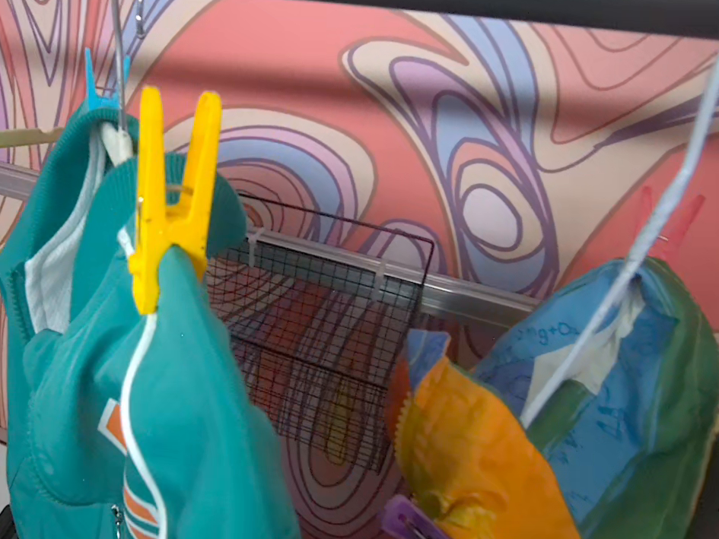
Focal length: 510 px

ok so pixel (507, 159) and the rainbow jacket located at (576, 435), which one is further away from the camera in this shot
That would be pixel (507, 159).
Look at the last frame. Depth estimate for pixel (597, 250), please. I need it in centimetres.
Roughly 51.7 centimetres from the viewpoint.
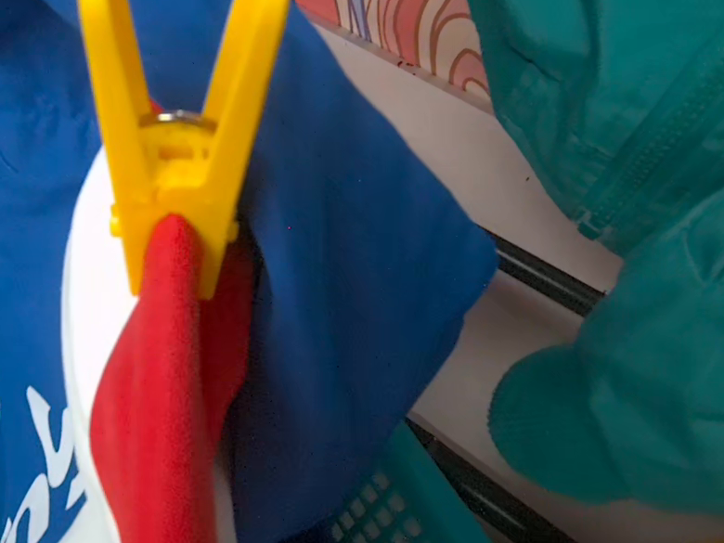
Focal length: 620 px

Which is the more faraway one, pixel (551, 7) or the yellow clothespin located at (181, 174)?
Looks like pixel (551, 7).
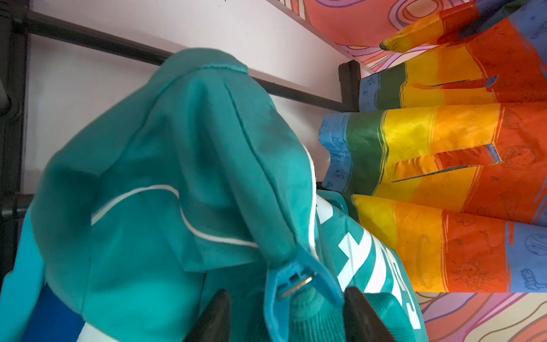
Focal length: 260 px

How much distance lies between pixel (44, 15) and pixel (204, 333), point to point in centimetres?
Roughly 31.6 centimetres in a straight line.
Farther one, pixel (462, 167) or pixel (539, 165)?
Probably pixel (462, 167).
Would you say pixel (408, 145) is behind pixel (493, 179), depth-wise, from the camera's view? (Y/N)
Y
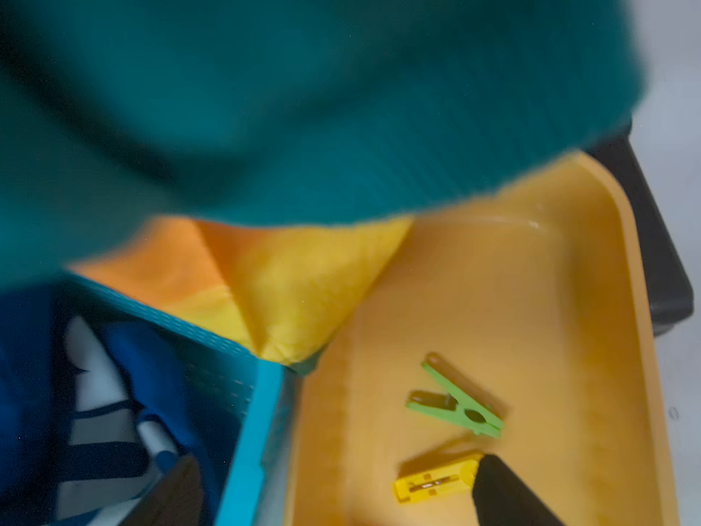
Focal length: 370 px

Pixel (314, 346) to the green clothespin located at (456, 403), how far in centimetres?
About 11.7 centimetres, straight-line.
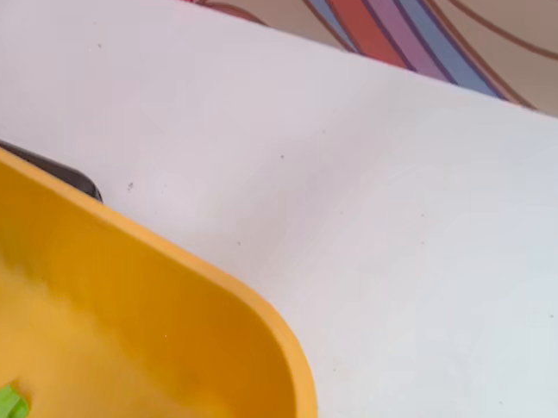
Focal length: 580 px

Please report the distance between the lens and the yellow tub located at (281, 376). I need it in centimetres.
The depth is 17.0 centimetres.
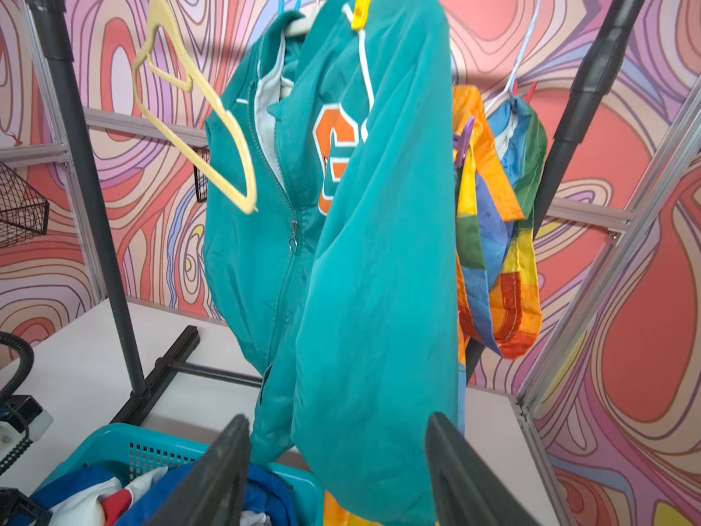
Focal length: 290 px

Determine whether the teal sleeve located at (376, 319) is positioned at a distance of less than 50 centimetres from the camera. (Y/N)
Y
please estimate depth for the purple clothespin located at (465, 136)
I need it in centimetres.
23.0 centimetres, roughly.
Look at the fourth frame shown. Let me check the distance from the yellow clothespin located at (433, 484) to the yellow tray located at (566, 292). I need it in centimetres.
Approximately 13.8 centimetres.
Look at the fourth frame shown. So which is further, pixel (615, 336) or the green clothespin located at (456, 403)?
The green clothespin located at (456, 403) is further.
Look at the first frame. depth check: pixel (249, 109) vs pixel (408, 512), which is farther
The farther one is pixel (249, 109).
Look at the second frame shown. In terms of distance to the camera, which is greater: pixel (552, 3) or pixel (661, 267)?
The more distant is pixel (552, 3).
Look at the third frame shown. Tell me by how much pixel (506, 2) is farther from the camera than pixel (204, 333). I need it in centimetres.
About 30.0 centimetres further away.
